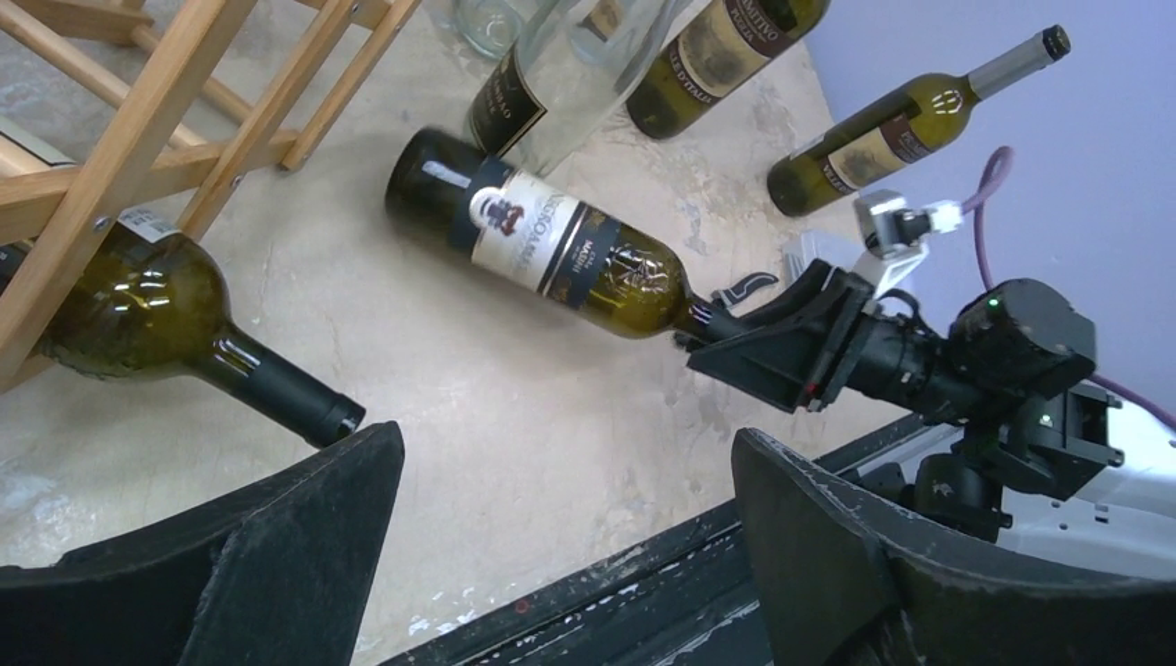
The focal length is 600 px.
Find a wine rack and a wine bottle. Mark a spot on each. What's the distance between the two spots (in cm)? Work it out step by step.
Wine rack: at (144, 142), depth ≈ 19.5 cm
Wine bottle: at (533, 235), depth ≈ 39.2 cm
Offset in the image plane ≈ 10.7 cm
Depth offset = 39.2 - 19.5 = 19.7 cm
Straight-line distance = sqrt(offset in the image plane^2 + depth offset^2) = sqrt(10.7^2 + 19.7^2) = 22.4 cm
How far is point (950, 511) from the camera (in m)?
0.505
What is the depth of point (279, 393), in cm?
28.4
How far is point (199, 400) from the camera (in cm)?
34.2
